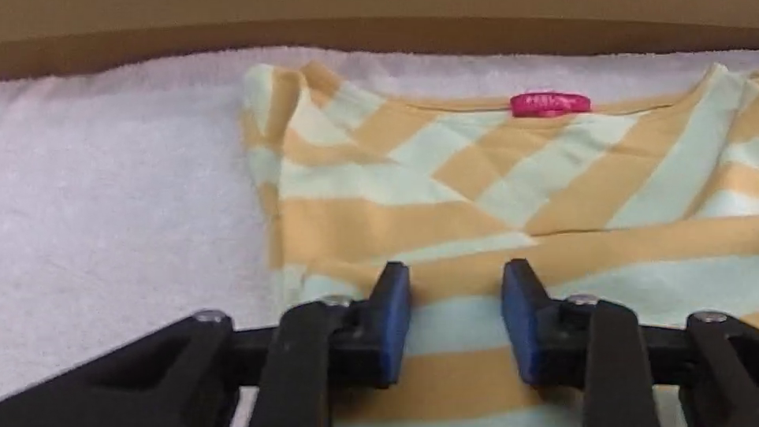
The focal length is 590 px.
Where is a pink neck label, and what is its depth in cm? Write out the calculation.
Pixel: (552, 105)
Edge pixels: (509, 104), (591, 104)
Apparent size = 591 - 509 = 82 px
Real size: about 4.2 cm
Distance from the camera = focal length * real size / apparent size = 590 * 4.2 / 82 = 30.2 cm
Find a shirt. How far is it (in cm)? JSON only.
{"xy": [516, 194], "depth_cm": 23.7}
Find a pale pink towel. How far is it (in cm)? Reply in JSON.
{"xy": [43, 226], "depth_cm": 19.7}
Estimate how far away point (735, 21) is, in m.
0.388
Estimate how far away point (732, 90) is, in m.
0.312
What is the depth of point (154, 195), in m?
0.222
